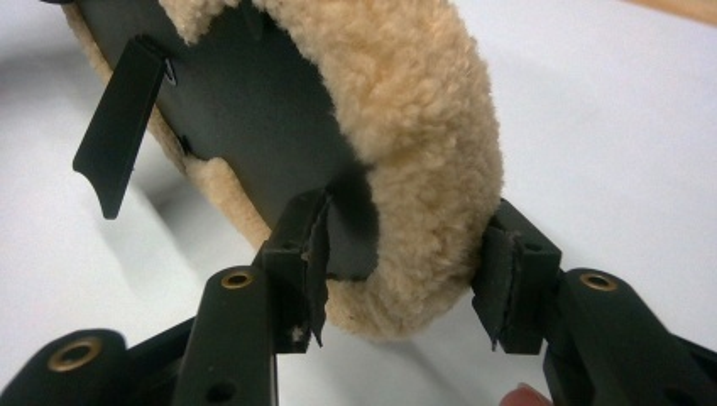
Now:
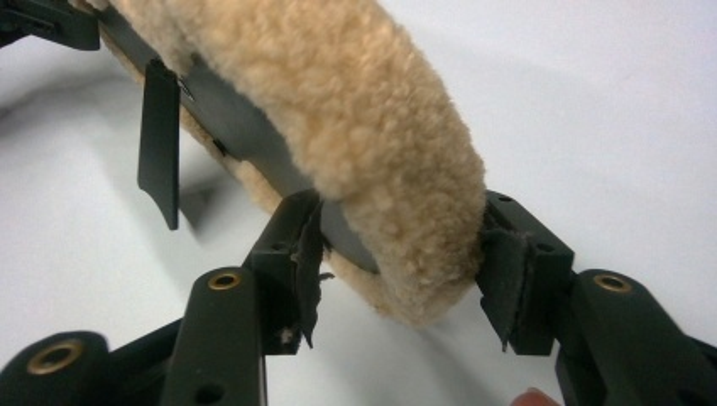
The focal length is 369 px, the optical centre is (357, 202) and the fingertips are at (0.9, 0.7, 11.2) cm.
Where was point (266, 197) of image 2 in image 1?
[233, 198]
